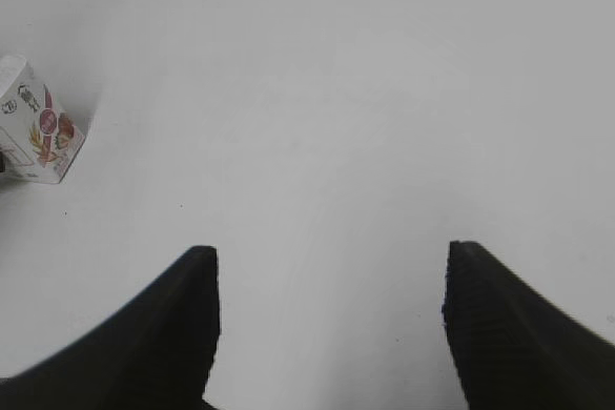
jaw tips to the bottle forward along the gripper's axis	272 mm.
left or right from the gripper to the bottle	Left.
